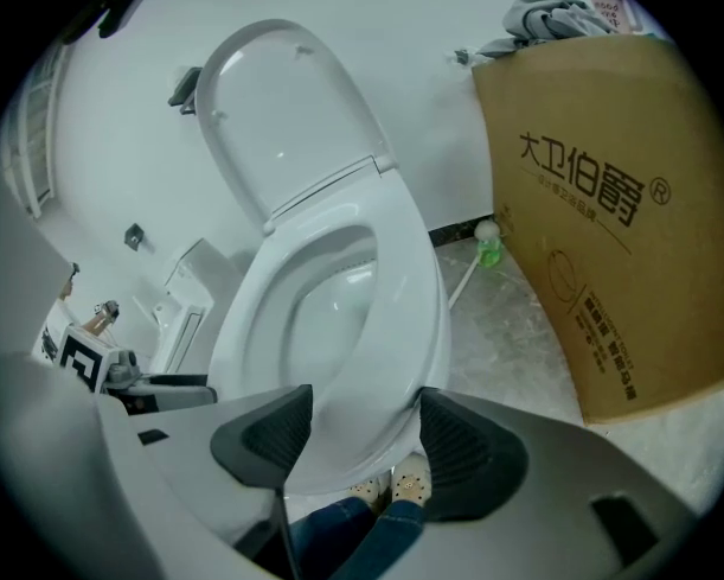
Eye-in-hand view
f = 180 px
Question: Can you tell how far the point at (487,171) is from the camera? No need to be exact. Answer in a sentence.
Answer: The depth is 529 mm.

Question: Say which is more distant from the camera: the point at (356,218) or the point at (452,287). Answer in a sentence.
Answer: The point at (452,287) lies farther out.

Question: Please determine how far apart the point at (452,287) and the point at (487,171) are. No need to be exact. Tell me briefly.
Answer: About 483 mm.

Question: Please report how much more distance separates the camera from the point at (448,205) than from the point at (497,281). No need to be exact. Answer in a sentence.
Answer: The point at (448,205) is farther by 97 mm.

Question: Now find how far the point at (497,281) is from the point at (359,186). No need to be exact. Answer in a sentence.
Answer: They're about 581 mm apart.

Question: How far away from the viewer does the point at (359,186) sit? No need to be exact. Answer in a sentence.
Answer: I'd estimate 351 mm.

